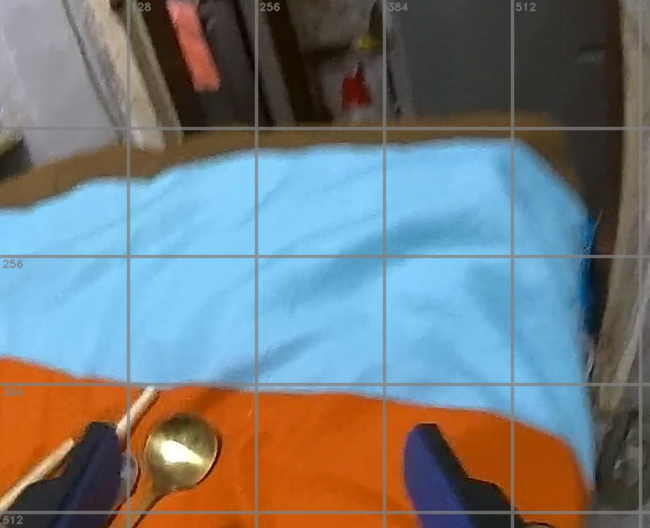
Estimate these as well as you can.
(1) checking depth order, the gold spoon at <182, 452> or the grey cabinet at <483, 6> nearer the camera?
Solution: The gold spoon
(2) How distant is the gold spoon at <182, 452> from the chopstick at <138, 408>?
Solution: About 1.2 inches
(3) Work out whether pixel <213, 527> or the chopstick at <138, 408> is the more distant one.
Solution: The chopstick at <138, 408>
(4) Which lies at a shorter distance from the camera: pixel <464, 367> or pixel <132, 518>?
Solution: Pixel <132, 518>
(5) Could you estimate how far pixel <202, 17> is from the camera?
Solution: About 49.6 inches
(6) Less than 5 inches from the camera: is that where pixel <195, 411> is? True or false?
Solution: False
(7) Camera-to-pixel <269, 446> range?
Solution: About 6.6 inches
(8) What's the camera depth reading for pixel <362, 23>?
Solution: About 68.6 inches
